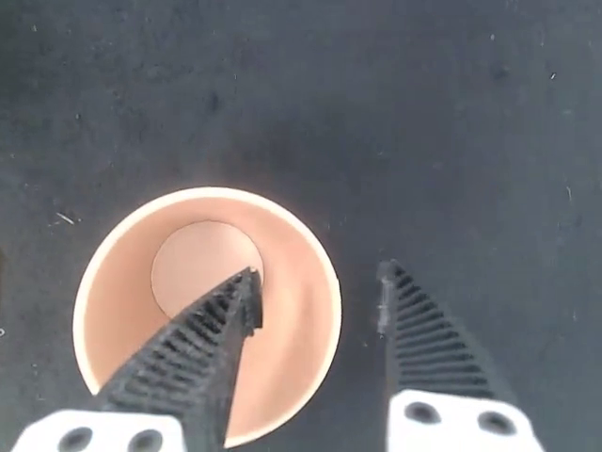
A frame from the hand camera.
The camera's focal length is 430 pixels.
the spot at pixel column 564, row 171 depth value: 25.9 cm
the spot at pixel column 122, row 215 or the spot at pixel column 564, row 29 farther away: The spot at pixel column 564, row 29
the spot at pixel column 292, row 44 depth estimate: 22.5 cm
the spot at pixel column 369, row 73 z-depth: 23.3 cm
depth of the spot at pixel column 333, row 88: 23.0 cm
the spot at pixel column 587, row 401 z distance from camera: 27.5 cm
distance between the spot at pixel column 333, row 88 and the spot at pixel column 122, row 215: 12.8 cm
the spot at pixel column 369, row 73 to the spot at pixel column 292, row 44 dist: 4.5 cm
